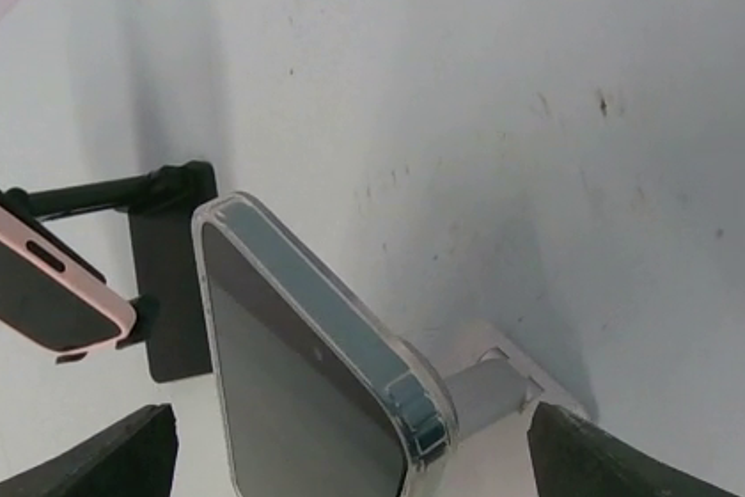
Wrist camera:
Would the black stand at (158, 199) be cut away before the middle if you cropped the photo bit by bit from its right side?
no
With col = int(2 * x / width), which index would the black stand at (158, 199) get, column 0 or column 1?
column 0
